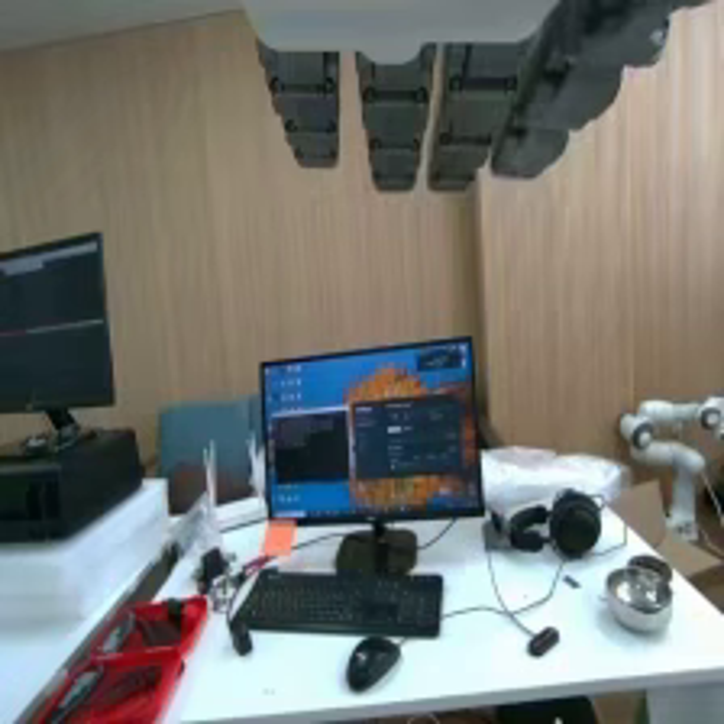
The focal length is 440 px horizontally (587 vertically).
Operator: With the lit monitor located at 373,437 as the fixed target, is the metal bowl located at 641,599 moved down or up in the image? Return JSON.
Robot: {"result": "up"}
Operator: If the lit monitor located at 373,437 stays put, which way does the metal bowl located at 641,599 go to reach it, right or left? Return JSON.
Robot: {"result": "left"}
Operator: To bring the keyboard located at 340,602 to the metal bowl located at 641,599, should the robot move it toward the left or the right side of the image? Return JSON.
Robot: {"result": "right"}
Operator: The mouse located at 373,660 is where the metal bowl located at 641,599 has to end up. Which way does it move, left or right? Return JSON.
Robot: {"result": "left"}
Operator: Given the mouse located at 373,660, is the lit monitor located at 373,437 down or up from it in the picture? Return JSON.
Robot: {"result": "up"}
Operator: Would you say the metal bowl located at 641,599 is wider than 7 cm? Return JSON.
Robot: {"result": true}
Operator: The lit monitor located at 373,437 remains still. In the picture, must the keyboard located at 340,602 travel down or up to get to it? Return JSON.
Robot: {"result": "up"}
